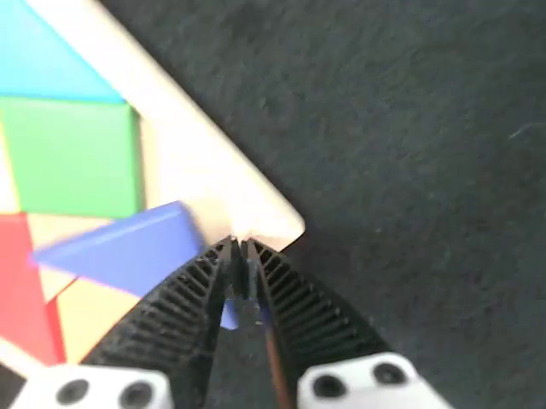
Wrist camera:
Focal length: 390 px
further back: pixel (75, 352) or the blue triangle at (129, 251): pixel (75, 352)
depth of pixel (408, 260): 0.138 meters
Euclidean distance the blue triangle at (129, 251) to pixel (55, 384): 0.058 meters
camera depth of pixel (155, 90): 0.110 meters
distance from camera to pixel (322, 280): 0.140 meters
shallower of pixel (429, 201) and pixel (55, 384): pixel (55, 384)
